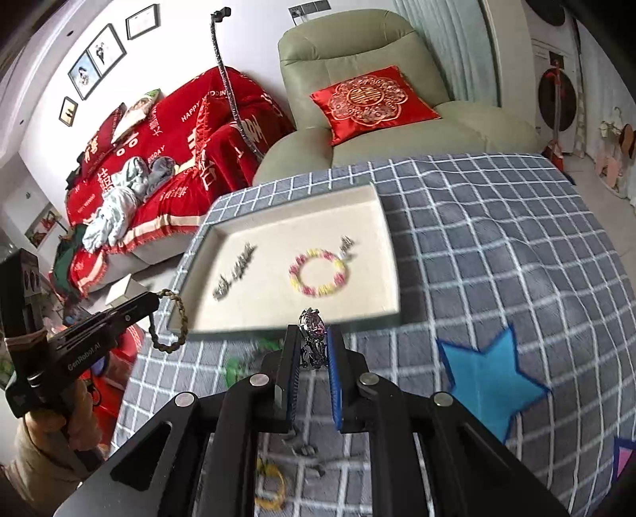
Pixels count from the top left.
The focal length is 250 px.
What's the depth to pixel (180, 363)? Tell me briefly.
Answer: Its depth is about 28.7 cm.
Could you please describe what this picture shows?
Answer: Two black grippers work over a table with a grey checked cloth, where a shallow tray holds jewellery, with a green armchair and a red-draped sofa in the background.
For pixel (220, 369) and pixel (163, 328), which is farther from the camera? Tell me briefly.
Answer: Pixel (163, 328) sits farther back.
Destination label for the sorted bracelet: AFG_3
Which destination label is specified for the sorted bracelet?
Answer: The specified destination label is AFG_3.
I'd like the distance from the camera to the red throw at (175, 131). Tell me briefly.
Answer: It's about 124.5 cm away.
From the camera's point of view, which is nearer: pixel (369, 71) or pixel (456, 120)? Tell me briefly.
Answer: Looks like pixel (456, 120).
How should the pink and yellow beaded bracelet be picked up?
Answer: It should be grasped gently by its edge, without pulling on the strand, so that the beads are not strained.
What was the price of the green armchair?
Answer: The photo cannot show its price.
